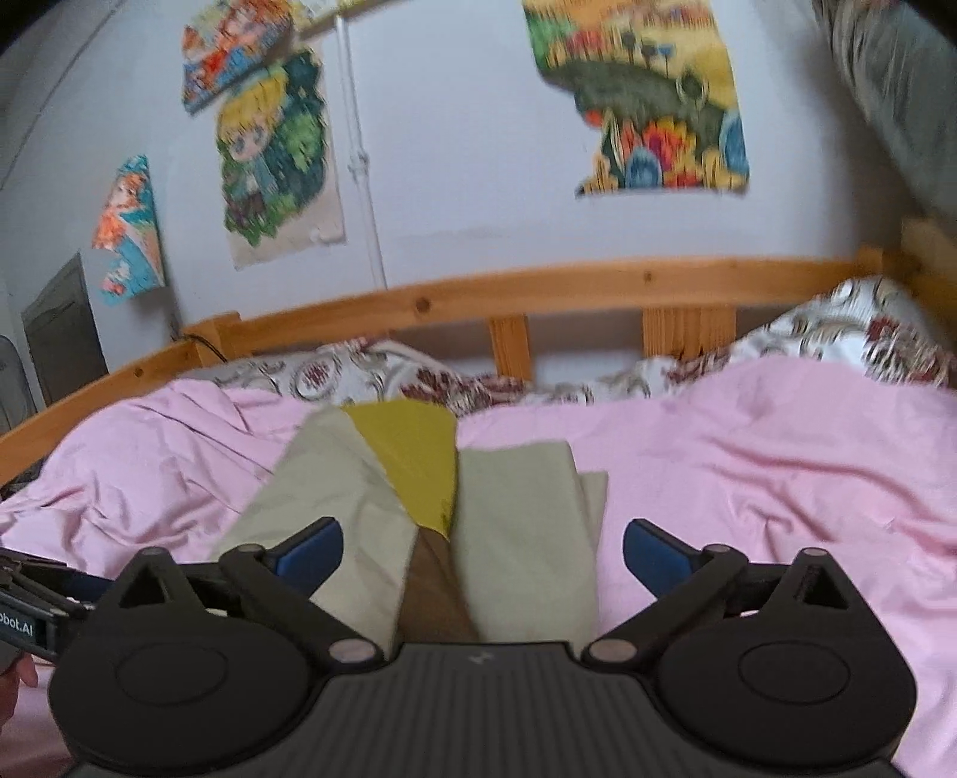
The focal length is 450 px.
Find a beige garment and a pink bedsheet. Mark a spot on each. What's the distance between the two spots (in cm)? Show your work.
Beige garment: at (526, 528), depth ≈ 27.5 cm
Pink bedsheet: at (776, 458), depth ≈ 28.7 cm
Gap across the image ≈ 20.2 cm
Depth gap = 28.7 - 27.5 = 1.2 cm
Distance = √(gap across the image² + depth gap²) = √(20.2² + 1.2²) = 20.2 cm
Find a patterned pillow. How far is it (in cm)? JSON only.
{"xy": [390, 371], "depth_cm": 57.9}
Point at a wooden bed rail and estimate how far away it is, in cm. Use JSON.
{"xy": [689, 301], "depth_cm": 47.2}
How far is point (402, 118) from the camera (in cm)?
53.2
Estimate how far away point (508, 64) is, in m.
0.463
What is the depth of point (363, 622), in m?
0.208
